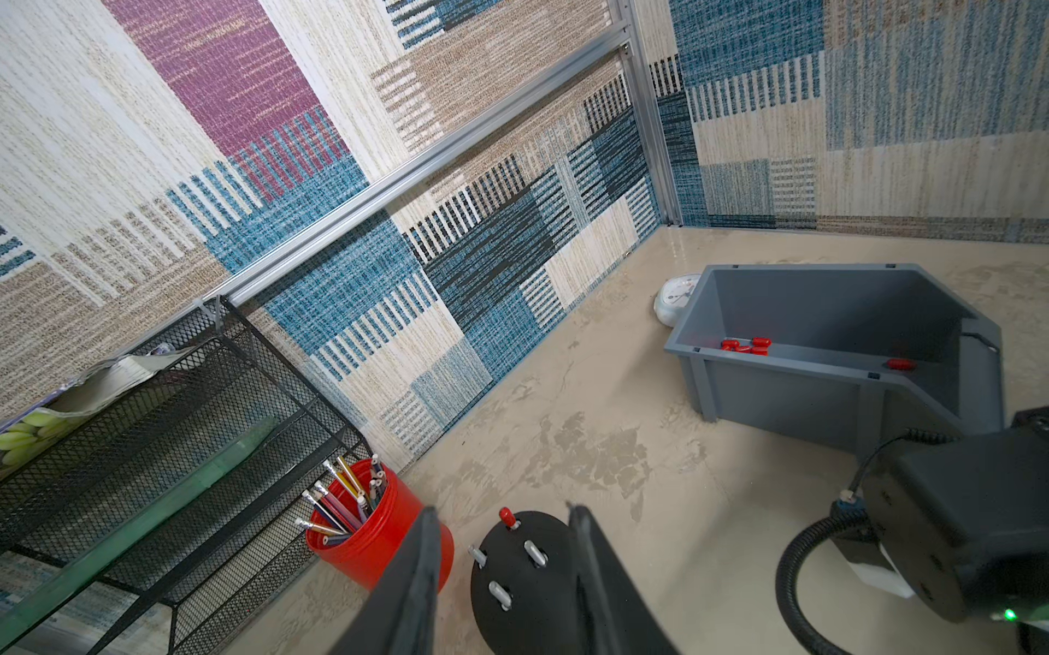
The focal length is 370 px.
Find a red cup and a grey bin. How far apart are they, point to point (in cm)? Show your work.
Red cup: at (362, 555), depth ≈ 38.4 cm
Grey bin: at (839, 317), depth ≈ 42.1 cm
Offset across the image ≈ 58.2 cm
Depth offset = 42.1 − 38.4 = 3.7 cm
Total distance = √(offset across the image² + depth offset²) = √(58.2² + 3.7²) = 58.3 cm
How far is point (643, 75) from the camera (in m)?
0.722
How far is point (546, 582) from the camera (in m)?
0.302
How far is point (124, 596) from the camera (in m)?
0.470
